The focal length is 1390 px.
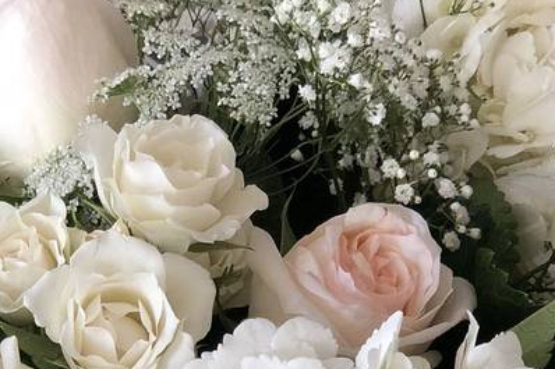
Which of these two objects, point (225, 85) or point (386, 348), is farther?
point (225, 85)

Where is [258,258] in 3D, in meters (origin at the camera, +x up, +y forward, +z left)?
(-0.03, 0.57, 0.01)

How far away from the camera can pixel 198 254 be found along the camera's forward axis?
581 millimetres

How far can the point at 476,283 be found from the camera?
62cm

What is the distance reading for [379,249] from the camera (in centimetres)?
57

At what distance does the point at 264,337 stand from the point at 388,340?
0.16 ft

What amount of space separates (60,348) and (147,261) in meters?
0.05

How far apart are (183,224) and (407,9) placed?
0.82ft

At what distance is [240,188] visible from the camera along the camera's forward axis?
23.1 inches

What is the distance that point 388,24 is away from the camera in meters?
0.68

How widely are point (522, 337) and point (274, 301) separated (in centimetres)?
10

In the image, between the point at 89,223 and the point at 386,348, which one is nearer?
the point at 386,348

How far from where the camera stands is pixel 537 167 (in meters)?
0.69

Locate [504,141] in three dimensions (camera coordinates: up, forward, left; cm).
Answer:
(2, 71, -12)

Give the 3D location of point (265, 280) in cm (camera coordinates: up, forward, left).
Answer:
(-4, 57, 0)

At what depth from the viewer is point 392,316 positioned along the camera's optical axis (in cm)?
50

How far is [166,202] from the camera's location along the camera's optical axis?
547 mm

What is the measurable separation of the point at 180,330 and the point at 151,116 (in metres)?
0.11

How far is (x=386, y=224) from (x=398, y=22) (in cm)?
18

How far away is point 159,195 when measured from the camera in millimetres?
547

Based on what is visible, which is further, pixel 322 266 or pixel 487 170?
pixel 487 170
